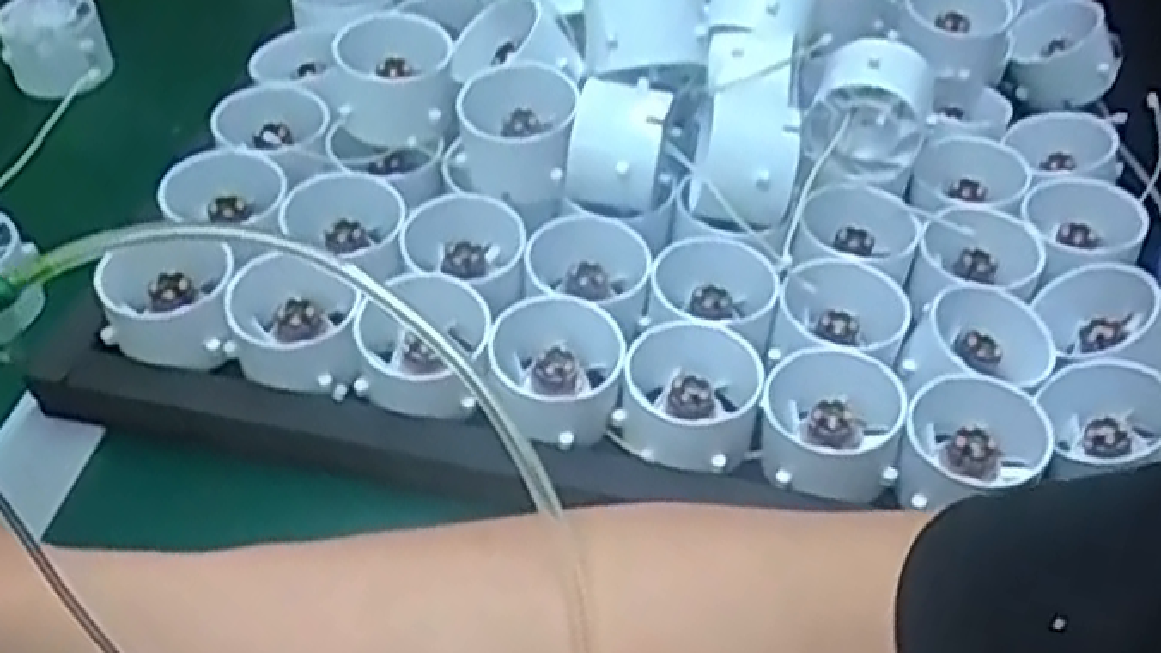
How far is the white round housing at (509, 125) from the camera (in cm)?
50.5
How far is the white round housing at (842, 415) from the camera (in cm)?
43.5
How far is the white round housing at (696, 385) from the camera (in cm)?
44.2
